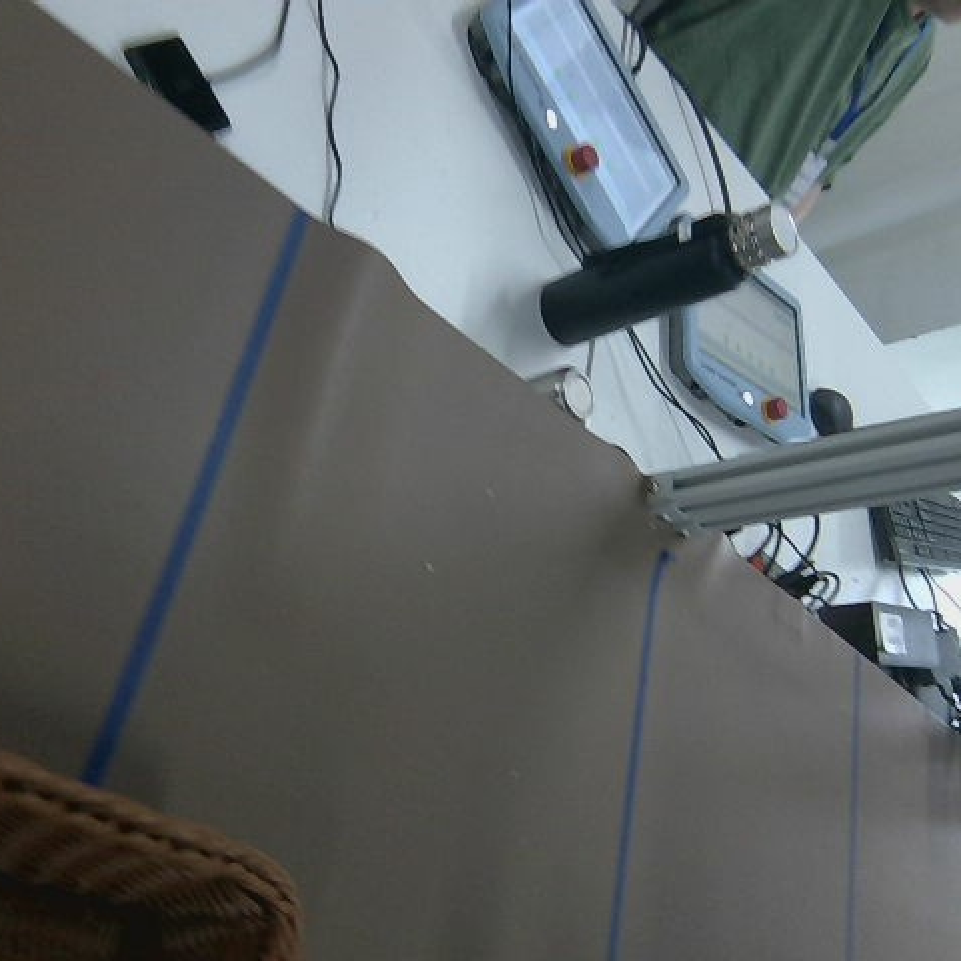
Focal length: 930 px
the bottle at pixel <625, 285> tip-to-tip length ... 229 mm
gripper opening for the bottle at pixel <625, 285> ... 61 mm
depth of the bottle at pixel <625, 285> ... 825 mm
